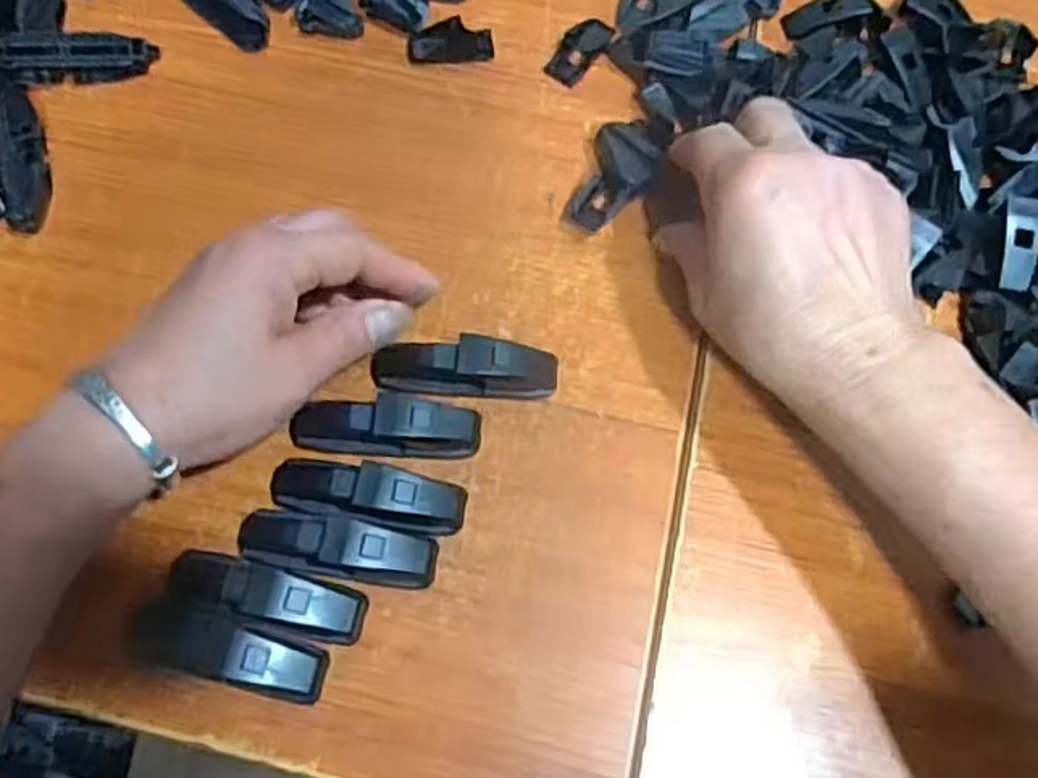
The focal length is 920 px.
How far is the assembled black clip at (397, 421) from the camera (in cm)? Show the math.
Edges: (291, 420), (481, 429)
Actual size ≈ 7.7 cm
Size in the image = √((481 − 291)² + (429 − 420)²) = 190 px
Distance = focal length × actual size / size in the image = 920 × 7.7 / 190 = 37.3 cm
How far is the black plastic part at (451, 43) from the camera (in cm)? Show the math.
Edges: (407, 40), (493, 40)
Actual size ≈ 4.3 cm
Size in the image = 493 − 407 = 86 px
Distance = focal length × actual size / size in the image = 920 × 4.3 / 86 = 46.0 cm
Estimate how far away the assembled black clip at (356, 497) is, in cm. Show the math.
Edges: (273, 473), (464, 511)
Actual size ≈ 7.6 cm
Size in the image = √((464 − 273)² + (511 − 473)²) = 195 px
Distance = focal length × actual size / size in the image = 920 × 7.6 / 195 = 35.9 cm
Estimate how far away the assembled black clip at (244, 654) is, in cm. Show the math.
Edges: (136, 624), (324, 677)
Actual size ≈ 7.2 cm
Size in the image = √((324 − 136)² + (677 − 624)²) = 195 px
Distance = focal length × actual size / size in the image = 920 × 7.2 / 195 = 34.0 cm
